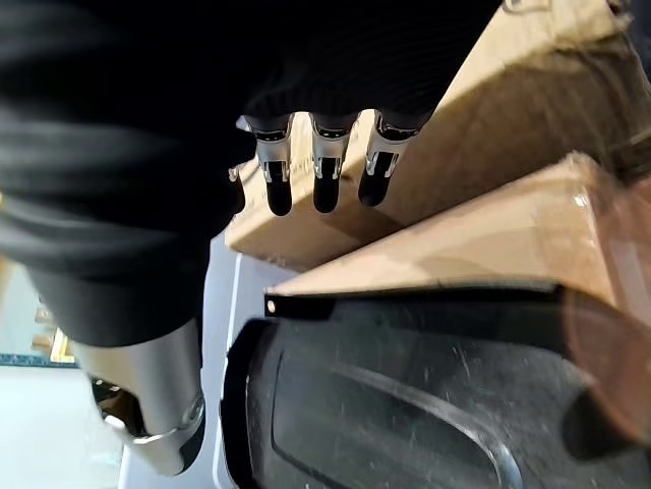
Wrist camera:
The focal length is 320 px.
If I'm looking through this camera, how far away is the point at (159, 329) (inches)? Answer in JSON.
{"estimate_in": 2.5}
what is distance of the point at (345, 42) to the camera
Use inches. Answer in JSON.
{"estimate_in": 2.4}
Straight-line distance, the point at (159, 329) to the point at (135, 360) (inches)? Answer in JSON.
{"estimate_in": 0.3}
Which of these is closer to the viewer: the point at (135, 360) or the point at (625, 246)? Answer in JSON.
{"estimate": "point at (135, 360)"}
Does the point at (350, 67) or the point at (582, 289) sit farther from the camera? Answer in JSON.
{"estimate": "point at (582, 289)"}
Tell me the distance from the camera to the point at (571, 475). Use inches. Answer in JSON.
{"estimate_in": 3.7}
